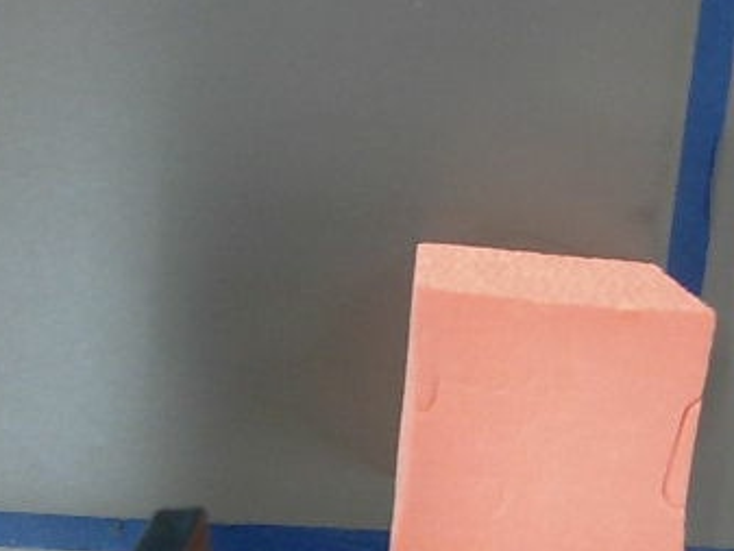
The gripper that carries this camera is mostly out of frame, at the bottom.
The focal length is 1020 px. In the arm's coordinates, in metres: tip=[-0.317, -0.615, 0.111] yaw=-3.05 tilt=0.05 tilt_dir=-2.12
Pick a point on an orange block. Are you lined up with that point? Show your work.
Orange block: at (552, 427)
Spot straight below the gripper: (496, 448)
Gap right in the image ≈ 0.011 m
Gap up in the image ≈ 0.004 m
Image right, in the arm's axes = (cos(yaw), sin(yaw)) = (cos(-3.05), sin(-3.05)) = (-0.996, -0.091)
Image up, in the arm's axes = (-sin(yaw), cos(yaw)) = (0.091, -0.996)
Move = gap right × image right + gap up × image up = 0.011 × (-0.996, -0.091) + 0.004 × (0.091, -0.996) = (-0.011, -0.005) m
Goal = tip + move = (-0.317, -0.615) + (-0.011, -0.005) = (-0.328, -0.620) m
Length of the move = √((-0.011)² + (-0.005)²) = 0.012 m
Lined up (within 0.02 m)? 0.012 < 0.02, so yes
